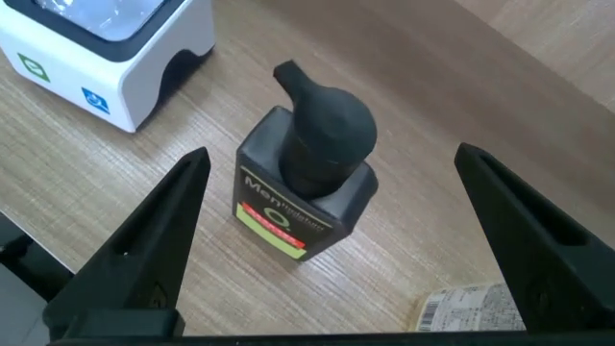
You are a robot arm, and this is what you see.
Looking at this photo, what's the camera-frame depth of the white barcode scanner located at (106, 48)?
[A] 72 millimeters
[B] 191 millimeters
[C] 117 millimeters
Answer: B
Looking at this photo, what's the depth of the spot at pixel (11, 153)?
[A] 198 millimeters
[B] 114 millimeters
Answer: A
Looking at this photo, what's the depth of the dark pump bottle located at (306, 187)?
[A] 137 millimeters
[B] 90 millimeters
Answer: A
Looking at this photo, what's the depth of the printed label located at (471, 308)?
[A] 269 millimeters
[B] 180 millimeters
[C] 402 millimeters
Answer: B
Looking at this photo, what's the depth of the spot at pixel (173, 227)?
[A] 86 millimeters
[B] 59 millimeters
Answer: A
